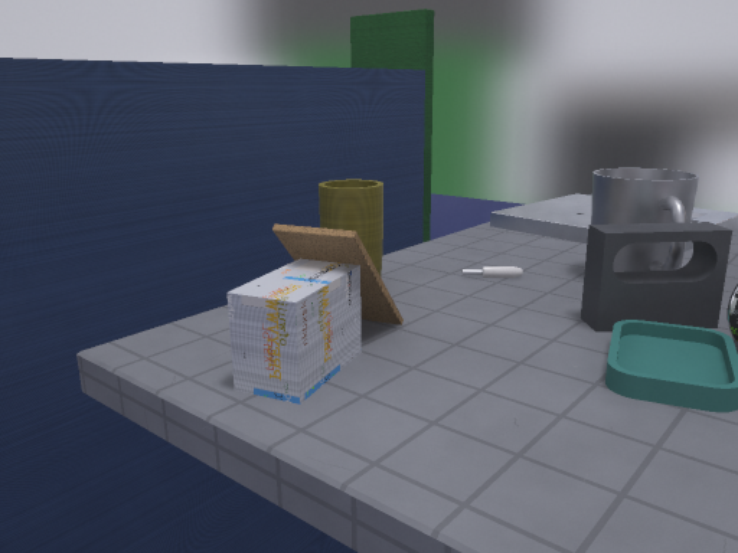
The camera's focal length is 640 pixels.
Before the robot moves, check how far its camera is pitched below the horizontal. 16°
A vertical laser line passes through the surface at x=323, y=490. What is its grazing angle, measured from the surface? 1°
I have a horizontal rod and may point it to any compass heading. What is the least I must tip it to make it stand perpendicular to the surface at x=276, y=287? 90°
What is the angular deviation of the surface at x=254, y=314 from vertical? 0°
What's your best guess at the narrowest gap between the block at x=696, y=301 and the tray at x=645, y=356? 1.3 centimeters
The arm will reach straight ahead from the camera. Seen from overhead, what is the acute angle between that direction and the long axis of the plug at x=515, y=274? 86°
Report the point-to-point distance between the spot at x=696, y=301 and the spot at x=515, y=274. 15.3 centimeters
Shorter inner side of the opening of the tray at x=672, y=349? 5.7 centimeters
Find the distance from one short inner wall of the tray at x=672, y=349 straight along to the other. 8.1 centimeters
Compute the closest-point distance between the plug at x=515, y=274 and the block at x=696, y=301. 10.0 centimeters
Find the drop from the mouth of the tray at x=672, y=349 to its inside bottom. 0.9 centimeters
